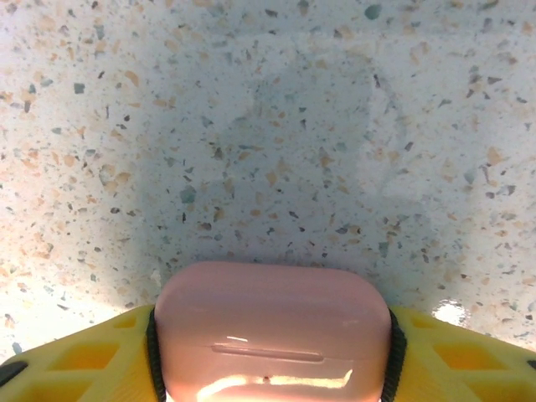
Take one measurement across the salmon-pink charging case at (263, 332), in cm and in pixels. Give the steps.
Real span ≈ 5.6 cm
Endpoints: (157, 332), (389, 332)
Apparent span = 389 − 157 = 232 px
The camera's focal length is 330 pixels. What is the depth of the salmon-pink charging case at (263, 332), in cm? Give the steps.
Depth = focal length × real span ÷ apparent span = 330 × 5.6 ÷ 232 = 8.0 cm
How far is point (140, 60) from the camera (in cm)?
8.1
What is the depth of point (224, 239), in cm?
9.2
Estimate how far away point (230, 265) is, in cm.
8.6
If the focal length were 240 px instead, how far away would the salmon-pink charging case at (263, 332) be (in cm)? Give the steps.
Depth = focal length × real span ÷ apparent span = 240 × 5.6 ÷ 232 = 5.8 cm
